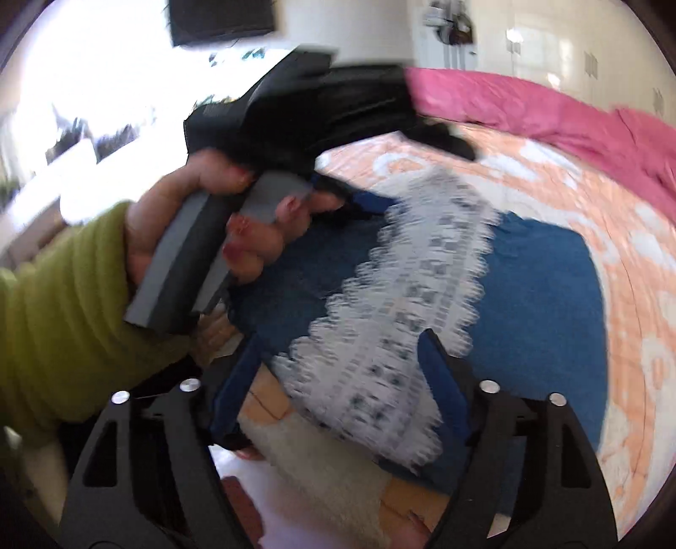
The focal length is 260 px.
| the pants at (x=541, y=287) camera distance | 5.2 in. |
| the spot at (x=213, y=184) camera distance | 4.6 in. |
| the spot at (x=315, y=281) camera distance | 6.7 in. |
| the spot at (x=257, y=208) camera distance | 5.0 in. |
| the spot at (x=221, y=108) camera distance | 4.1 in. |
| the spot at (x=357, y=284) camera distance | 6.4 in. |
